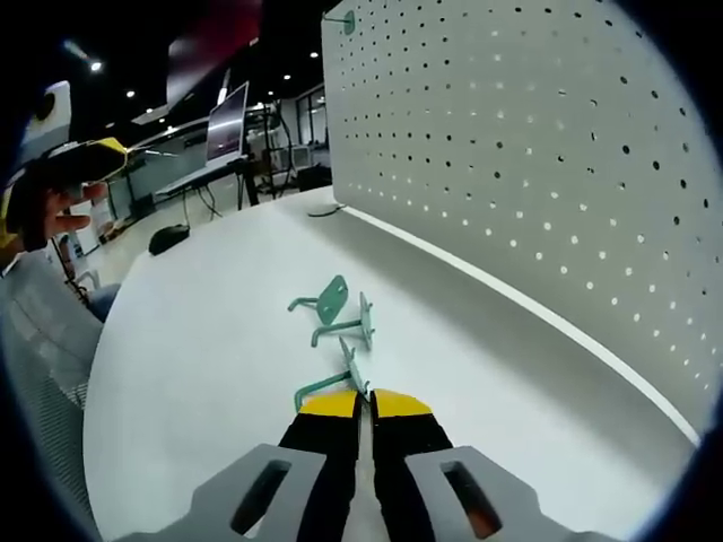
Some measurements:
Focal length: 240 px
more distant: the surface at 567,261 or the surface at 241,142: the surface at 241,142
nearer item, the surface at 302,177 vs the surface at 412,150: the surface at 412,150
the surface at 446,145 depth value: 185 mm
proximity winner the surface at 200,407 vs the surface at 423,237: the surface at 200,407
